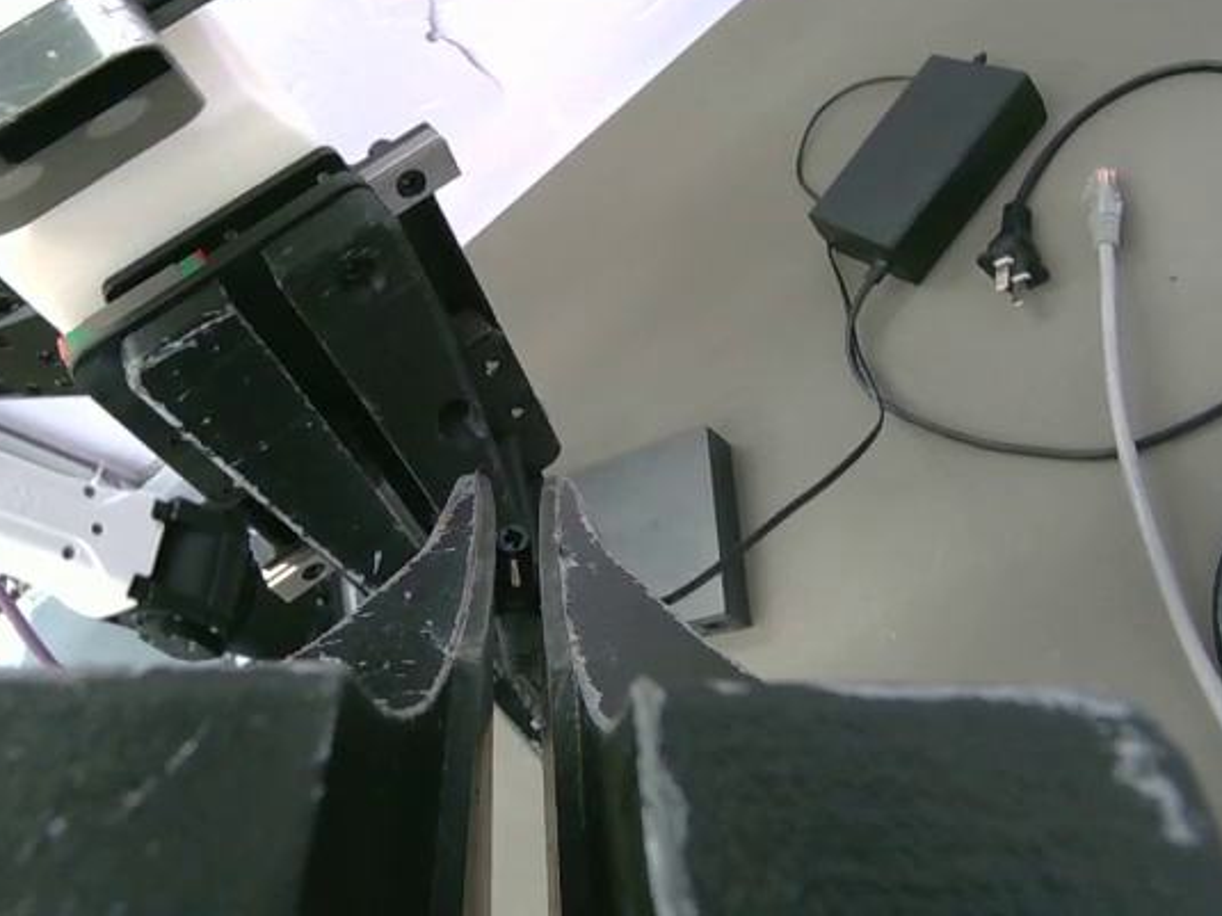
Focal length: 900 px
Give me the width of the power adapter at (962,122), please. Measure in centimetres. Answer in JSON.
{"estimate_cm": 6.5}
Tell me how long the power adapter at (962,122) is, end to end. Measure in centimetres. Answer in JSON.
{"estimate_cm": 11.1}
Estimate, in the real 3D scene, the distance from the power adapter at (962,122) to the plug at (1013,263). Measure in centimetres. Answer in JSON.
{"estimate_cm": 7.8}
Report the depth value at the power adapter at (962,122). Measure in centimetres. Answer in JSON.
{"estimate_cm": 42.6}
